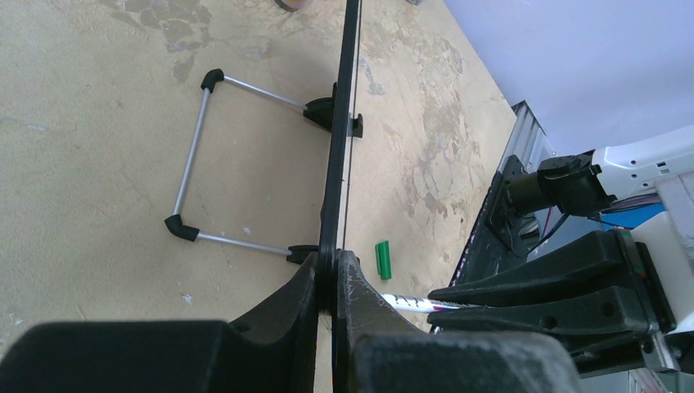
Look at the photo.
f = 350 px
### left or right for the marker
Tell me briefly.
Hmm, right.

